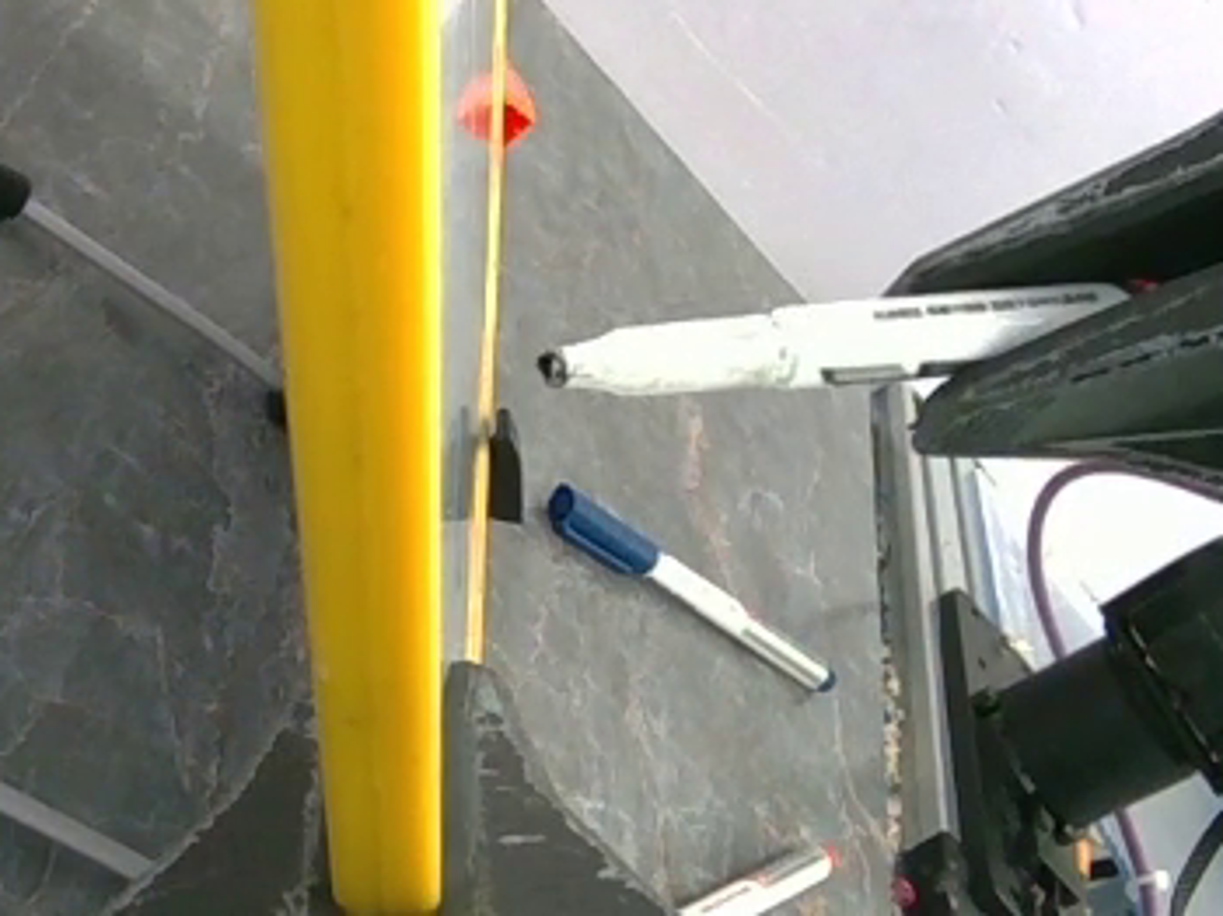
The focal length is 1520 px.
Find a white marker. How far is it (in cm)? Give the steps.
Pixel: (854, 344)
Endpoints: (539, 369), (1058, 327)
Size in pixels = sqrt((1058 - 539)^2 + (369 - 327)^2) = 521 px
Actual size: about 6.4 cm
Distance from the camera = focal length * actual size / size in pixels = 1520 * 6.4 / 521 = 18.7 cm
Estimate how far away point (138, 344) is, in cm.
35.6
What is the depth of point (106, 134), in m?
0.398
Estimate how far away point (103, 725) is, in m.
0.284
